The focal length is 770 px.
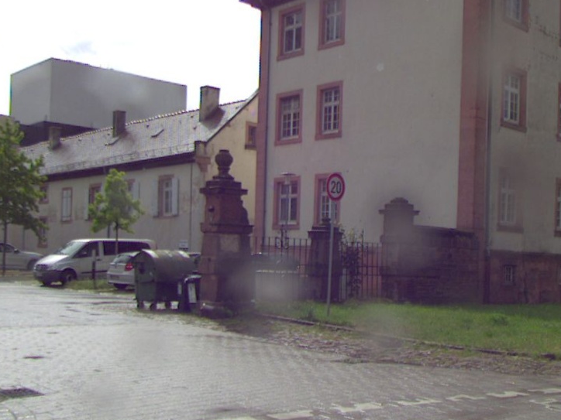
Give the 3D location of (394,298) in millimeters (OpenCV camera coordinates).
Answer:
(3168, 2356, 21190)

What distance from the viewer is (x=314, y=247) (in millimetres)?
19581

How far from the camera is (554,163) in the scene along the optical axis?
2734 cm

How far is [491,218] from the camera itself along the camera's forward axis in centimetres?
2458

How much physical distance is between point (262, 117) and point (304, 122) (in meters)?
2.70

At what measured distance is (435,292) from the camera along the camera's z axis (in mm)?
22236

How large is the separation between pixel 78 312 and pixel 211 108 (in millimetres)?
23534

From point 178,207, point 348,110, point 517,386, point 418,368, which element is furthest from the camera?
point 178,207

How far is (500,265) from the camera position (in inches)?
977

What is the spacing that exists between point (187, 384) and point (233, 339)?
202 inches

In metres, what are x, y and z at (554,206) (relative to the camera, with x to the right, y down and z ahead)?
(9.73, -0.10, 27.29)

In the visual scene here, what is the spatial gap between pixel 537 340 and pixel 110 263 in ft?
61.2

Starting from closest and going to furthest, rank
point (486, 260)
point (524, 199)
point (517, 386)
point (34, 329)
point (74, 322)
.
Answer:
point (517, 386) → point (34, 329) → point (74, 322) → point (486, 260) → point (524, 199)

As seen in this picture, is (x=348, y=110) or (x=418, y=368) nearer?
(x=418, y=368)

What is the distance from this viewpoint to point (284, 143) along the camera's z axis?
30853 millimetres

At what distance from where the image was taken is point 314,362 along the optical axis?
34.9 feet

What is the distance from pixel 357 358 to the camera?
11794 mm

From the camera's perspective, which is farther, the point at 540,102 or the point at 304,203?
the point at 304,203

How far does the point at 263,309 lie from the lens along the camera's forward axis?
1724cm

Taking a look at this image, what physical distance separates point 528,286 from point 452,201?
4.25m

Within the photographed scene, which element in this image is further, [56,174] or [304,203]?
[56,174]

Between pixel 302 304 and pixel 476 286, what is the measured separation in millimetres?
7673

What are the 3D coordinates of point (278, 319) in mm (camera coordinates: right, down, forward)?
(-37, 2283, 16545)
